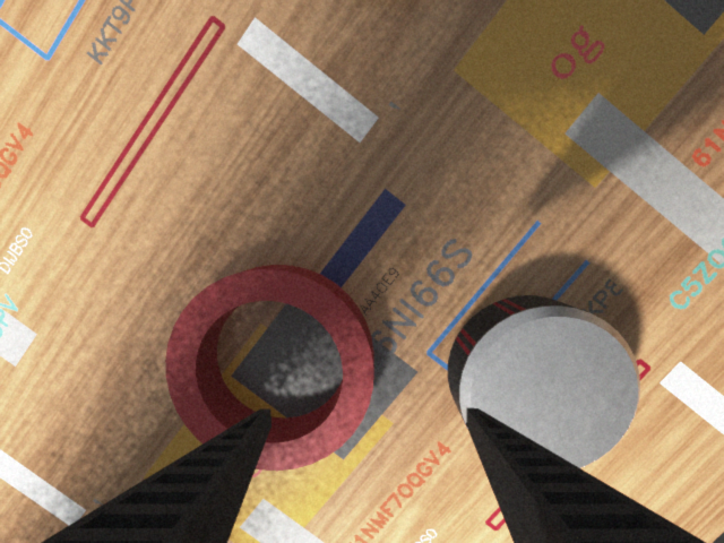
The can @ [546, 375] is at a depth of 156 millimeters.
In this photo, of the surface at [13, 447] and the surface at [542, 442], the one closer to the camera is the surface at [542, 442].
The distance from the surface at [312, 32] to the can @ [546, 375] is 206 millimeters.
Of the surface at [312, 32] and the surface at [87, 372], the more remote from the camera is the surface at [87, 372].
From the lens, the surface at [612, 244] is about 182 millimeters away.
